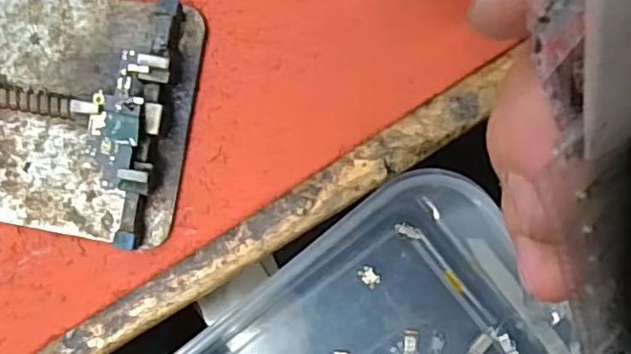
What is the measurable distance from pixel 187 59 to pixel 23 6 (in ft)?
0.194

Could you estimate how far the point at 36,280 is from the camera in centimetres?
19.9

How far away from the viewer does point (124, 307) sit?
0.203m

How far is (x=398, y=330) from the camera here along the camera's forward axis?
0.303 meters

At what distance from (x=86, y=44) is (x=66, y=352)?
0.105 m

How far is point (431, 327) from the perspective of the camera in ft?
0.993

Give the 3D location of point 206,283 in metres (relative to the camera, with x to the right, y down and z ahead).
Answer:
(-0.038, 0.036, 0.206)

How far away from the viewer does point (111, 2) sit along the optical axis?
20.6 cm

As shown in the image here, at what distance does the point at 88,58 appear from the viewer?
0.204m

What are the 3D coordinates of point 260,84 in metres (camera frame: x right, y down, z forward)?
(-0.019, -0.030, 0.208)

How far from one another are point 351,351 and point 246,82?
155 mm

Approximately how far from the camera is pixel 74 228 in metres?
0.198

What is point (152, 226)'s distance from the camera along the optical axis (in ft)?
0.648

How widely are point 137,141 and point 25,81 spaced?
0.160 ft

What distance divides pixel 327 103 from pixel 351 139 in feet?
0.046

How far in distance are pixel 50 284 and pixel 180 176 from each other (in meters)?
0.058

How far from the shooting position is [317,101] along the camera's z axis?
20.6 cm

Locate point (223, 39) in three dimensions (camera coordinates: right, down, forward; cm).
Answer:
(-3.1, -4.5, 20.9)
